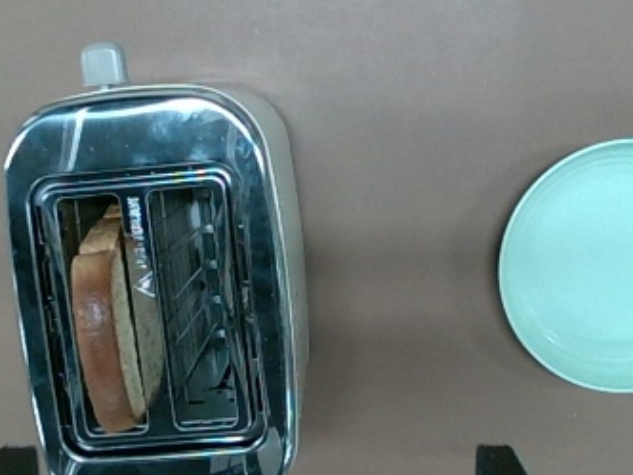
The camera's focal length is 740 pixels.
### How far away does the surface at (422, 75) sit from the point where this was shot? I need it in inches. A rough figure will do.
The surface at (422, 75) sits 22 in from the camera.

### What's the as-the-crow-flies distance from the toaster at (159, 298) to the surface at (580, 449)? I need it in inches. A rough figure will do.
The actual distance between the toaster at (159, 298) and the surface at (580, 449) is close to 15 in.

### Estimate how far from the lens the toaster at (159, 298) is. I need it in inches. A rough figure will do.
The toaster at (159, 298) appears at a camera distance of 17 in.

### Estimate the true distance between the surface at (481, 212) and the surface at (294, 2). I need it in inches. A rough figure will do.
The distance of the surface at (481, 212) from the surface at (294, 2) is about 9 in.

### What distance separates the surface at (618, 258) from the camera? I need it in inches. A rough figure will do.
Along the camera's viewing axis, the surface at (618, 258) is 23 in out.

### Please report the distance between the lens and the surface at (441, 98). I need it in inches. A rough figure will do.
In this image, the depth of the surface at (441, 98) is roughly 22 in.

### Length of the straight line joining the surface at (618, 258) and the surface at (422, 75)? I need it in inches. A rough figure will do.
The surface at (618, 258) and the surface at (422, 75) sit about 8 in from each other.

